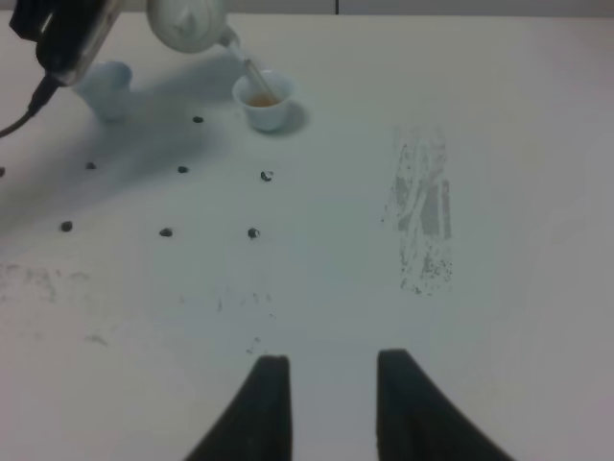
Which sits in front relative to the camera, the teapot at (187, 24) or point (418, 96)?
teapot at (187, 24)
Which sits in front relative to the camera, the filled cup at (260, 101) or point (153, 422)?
point (153, 422)
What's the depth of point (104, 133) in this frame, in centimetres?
57.7
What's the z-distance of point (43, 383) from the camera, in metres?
0.406
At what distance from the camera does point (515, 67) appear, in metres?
0.613
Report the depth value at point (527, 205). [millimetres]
485
